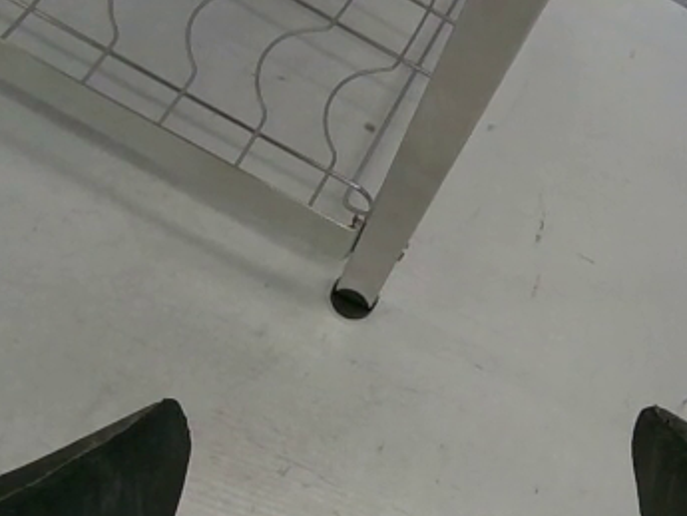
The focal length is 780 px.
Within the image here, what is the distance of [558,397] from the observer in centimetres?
40.0

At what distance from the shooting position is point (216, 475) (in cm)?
35.2

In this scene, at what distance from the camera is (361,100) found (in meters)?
0.457

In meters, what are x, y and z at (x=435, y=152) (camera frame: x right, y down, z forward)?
(0.033, -0.037, 0.278)

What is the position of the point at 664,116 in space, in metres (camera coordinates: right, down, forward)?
(0.211, -0.094, 0.503)

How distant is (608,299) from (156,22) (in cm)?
29.3

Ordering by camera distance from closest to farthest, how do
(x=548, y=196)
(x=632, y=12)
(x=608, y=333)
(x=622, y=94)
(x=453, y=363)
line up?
(x=453, y=363) < (x=608, y=333) < (x=548, y=196) < (x=622, y=94) < (x=632, y=12)

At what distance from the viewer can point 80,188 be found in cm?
40.1

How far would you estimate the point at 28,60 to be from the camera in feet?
1.113

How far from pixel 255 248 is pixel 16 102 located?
0.136 m

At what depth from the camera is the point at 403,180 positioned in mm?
297

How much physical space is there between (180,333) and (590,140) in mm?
275

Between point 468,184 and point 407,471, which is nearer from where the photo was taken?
point 407,471

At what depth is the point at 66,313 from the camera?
372mm

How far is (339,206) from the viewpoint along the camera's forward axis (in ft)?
1.392

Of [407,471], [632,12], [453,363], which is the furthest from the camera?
[632,12]

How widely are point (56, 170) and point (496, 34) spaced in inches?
9.94

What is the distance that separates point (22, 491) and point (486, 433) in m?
0.310

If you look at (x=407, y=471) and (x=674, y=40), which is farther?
(x=674, y=40)

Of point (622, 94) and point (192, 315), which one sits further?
point (622, 94)

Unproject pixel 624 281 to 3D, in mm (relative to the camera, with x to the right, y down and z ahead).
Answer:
(163, 13, 440)

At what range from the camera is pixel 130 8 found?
0.452 meters
